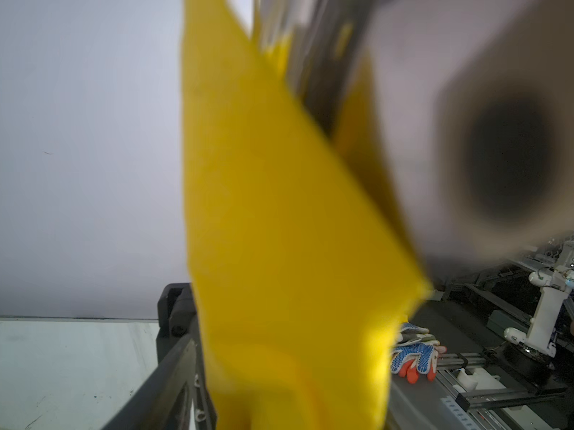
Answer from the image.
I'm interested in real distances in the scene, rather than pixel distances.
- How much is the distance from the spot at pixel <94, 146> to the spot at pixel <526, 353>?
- Around 1361 mm
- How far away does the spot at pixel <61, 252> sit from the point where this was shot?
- Around 585 mm
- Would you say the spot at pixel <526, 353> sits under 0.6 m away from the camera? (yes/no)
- No
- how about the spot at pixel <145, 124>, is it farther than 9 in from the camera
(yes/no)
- Yes
